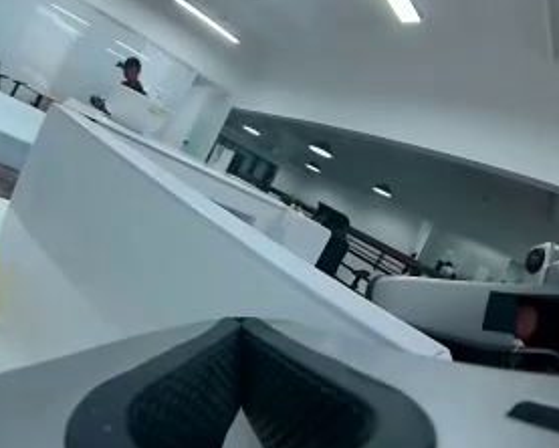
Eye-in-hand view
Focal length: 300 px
camera-to-surface at (x=261, y=29) distance - 5.06 m
the surface at (x=509, y=166) camera distance - 2.73 m
depth to the surface at (x=182, y=9) - 4.61 m
d(the surface at (x=412, y=164), the surface at (x=261, y=29)) - 3.95 m
